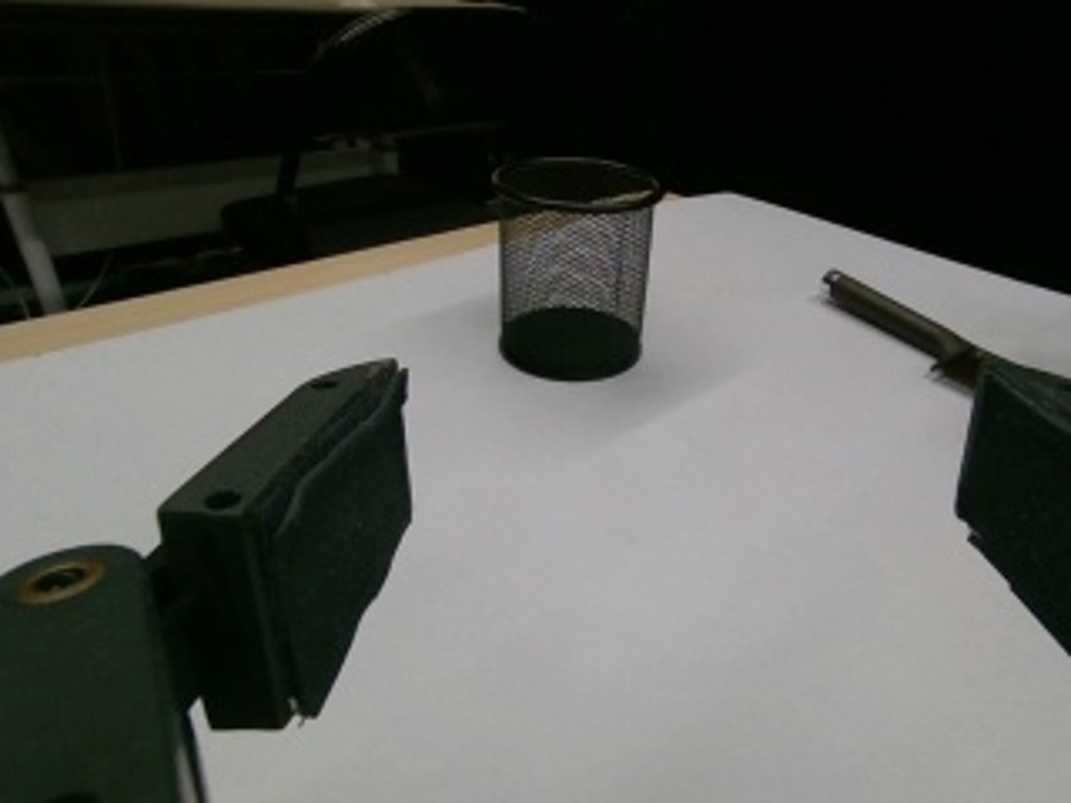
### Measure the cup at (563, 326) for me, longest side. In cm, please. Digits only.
12.8

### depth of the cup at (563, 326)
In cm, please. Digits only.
38.1

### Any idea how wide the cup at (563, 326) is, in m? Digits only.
0.075

